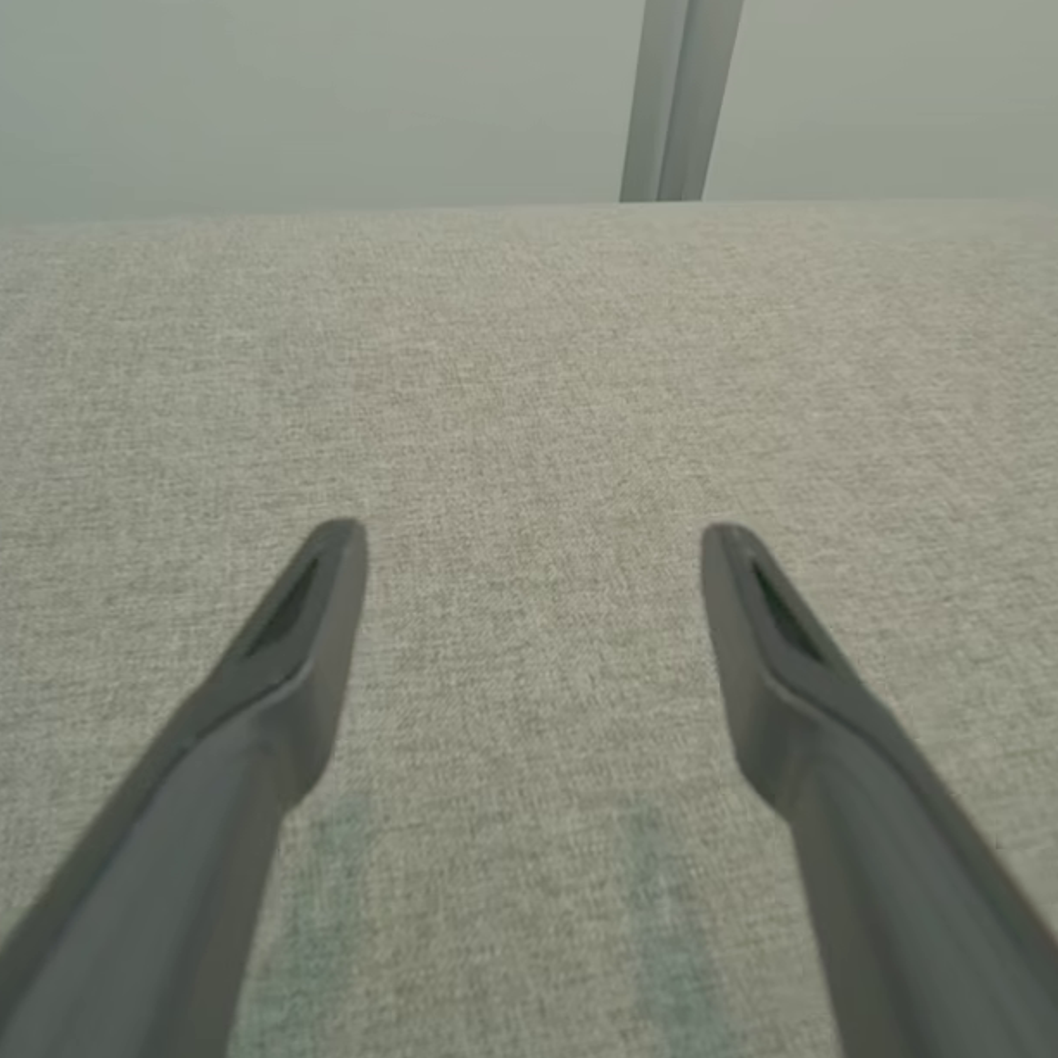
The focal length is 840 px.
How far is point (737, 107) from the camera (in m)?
0.63
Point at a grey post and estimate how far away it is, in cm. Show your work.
Pixel: (682, 50)
Endpoints: (639, 49), (730, 62)
Span in the image = √((730 − 639)² + (62 − 49)²) = 92 px
Real span ≈ 6.9 cm
Depth = focal length × real span ÷ span in the image = 840 × 6.9 ÷ 92 = 63.0 cm
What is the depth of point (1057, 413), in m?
0.22
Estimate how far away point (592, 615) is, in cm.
16.3
